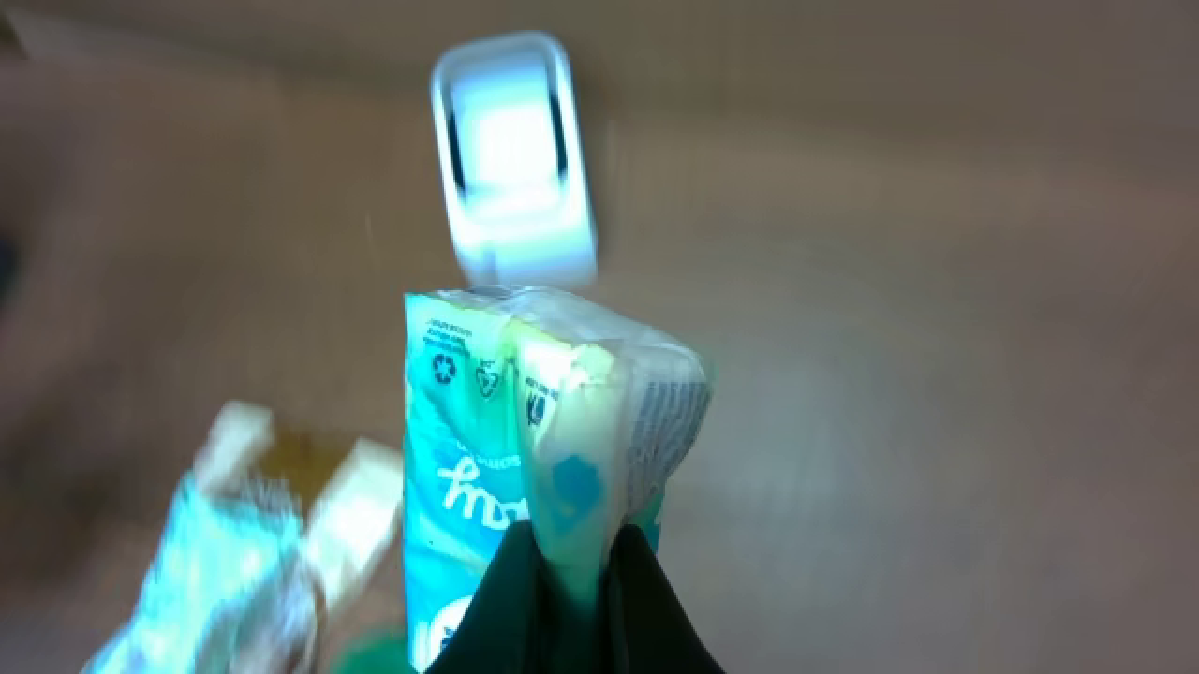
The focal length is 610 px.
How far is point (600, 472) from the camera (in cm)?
7.8
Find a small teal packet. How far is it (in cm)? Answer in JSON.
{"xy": [491, 467], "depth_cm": 10.3}
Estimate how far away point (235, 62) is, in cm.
54.6
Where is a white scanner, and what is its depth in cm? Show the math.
Position in the image: (514, 160)
Opposite edges: (440, 175), (582, 153)
Apparent size = √((582 - 440)² + (175 - 153)²) = 144 px
Real size ≈ 9.3 cm
Distance = focal length · real size / apparent size = 610 · 9.3 / 144 = 39.4 cm
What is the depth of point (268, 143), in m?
0.529
